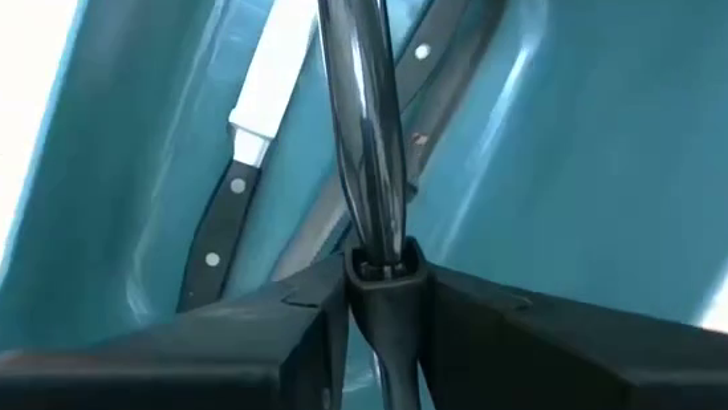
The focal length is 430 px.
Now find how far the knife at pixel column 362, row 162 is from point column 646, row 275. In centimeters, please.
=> 10.3 cm
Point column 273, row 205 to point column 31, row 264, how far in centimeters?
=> 10.1 cm
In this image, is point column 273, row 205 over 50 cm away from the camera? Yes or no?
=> no
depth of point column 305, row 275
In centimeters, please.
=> 8.3 cm
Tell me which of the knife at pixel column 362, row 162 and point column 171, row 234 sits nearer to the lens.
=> the knife at pixel column 362, row 162
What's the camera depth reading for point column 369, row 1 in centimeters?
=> 8.4 cm
